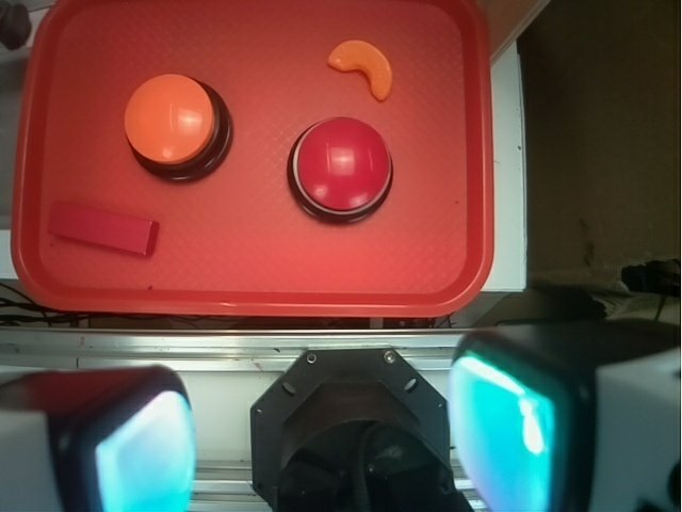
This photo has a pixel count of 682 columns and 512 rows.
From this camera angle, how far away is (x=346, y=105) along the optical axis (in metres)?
0.29

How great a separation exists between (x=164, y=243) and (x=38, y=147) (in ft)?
0.47

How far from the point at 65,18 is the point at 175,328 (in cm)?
30.3

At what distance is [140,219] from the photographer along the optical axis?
0.28 metres

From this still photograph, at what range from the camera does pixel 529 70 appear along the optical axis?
29.3 cm

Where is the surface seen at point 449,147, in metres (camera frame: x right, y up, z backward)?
(0.106, 0.096, -0.295)

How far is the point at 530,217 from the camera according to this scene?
0.30 meters

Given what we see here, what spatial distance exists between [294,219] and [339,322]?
0.09 m

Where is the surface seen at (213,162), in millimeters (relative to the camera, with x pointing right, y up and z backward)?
(-89, 80, -283)

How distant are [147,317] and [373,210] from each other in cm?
20.3

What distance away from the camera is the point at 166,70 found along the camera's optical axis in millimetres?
294

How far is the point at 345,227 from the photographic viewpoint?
0.29 metres

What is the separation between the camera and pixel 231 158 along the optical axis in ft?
0.96

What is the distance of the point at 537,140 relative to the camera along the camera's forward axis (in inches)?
11.51

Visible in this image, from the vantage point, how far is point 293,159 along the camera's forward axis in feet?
0.90

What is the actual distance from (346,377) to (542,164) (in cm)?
24.3

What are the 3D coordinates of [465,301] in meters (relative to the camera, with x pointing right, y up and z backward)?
(0.115, -0.033, -0.283)

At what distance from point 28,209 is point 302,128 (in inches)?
9.51
